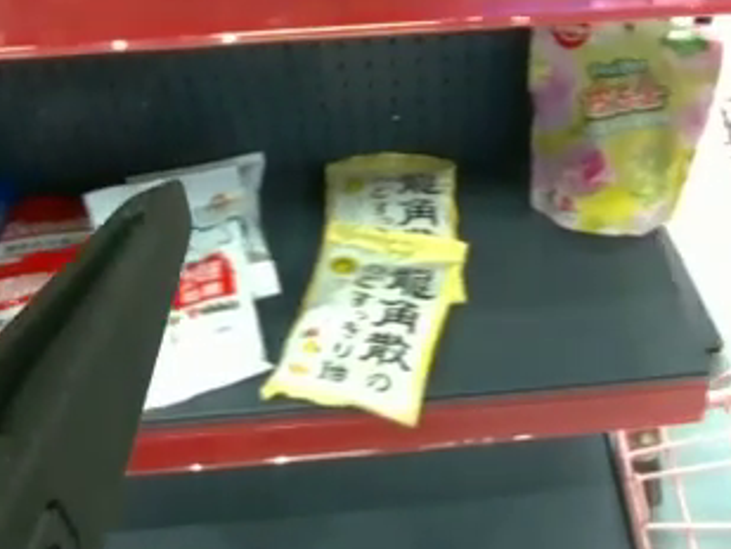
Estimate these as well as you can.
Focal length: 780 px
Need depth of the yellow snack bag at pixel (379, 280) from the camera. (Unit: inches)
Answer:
27.5 in.
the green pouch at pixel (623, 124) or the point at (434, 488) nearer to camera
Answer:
The green pouch at pixel (623, 124).
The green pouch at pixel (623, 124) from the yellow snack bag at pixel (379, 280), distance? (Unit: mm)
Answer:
259 mm.
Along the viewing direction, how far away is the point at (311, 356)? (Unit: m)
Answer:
0.654 m.
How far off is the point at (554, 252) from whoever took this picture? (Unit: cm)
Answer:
73.5 cm.
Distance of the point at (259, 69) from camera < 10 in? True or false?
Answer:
False.
